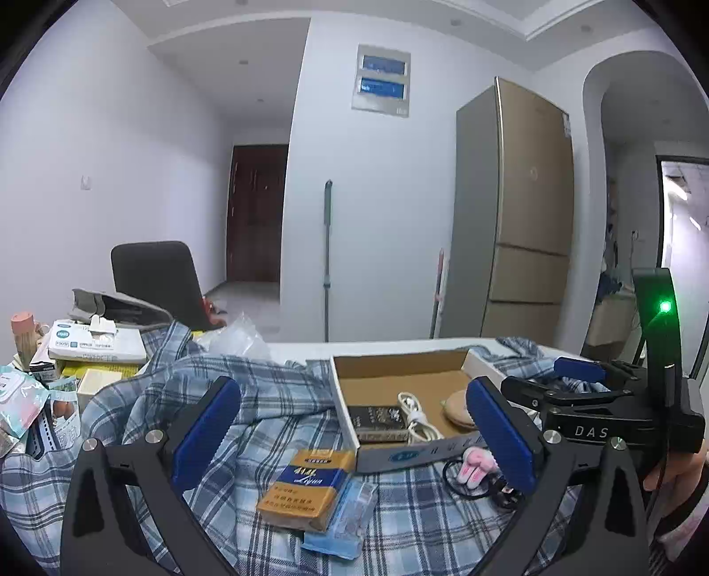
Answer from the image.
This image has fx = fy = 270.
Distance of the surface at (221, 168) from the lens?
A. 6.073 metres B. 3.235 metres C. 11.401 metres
B. 3.235 metres

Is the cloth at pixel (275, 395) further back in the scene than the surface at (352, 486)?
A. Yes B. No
A. Yes

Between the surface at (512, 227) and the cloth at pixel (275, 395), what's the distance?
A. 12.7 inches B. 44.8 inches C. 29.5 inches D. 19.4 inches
B. 44.8 inches

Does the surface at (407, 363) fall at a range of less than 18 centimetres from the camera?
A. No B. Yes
A. No

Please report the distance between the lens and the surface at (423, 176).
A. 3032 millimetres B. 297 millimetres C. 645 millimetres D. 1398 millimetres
D. 1398 millimetres

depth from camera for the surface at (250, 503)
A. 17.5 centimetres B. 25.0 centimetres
A. 17.5 centimetres

